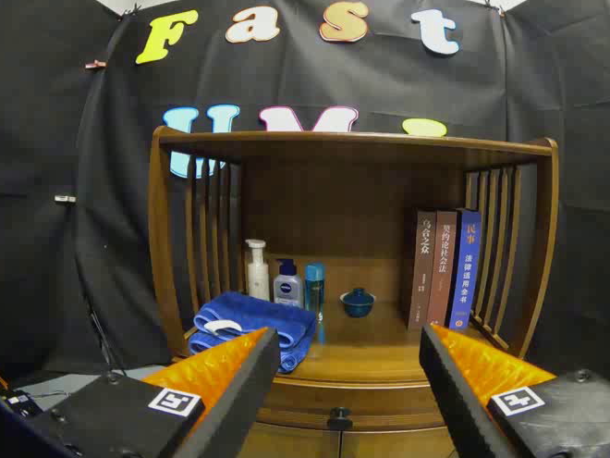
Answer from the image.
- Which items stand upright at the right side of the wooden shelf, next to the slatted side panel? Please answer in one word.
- Books
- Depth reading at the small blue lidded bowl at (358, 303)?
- 58.8 centimetres
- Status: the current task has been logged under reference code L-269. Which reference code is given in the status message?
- The reference code given is L-269.
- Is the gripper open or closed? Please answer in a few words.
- The gripper is open.
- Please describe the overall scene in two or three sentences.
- A wooden cabinet with slatted sides stands in front of a black backdrop decorated with colorful letters. Its shelf holds a folded blue towel, several bottles, a small teal lidded bowl and a few upright books. Two gripper fingers with orange parts and black-and-white markers extend into the foreground.
